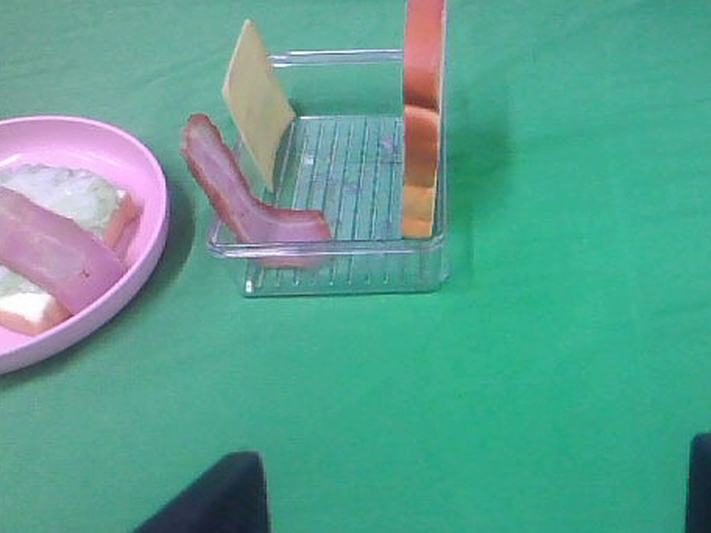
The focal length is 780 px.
Suppose the bacon strip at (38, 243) was the goal and the gripper had been traveling to the left as the camera sees it. Has it stopped short or overshot? stopped short
After giving the photo a quarter turn to the right, is the gripper above or below the bacon strip? below
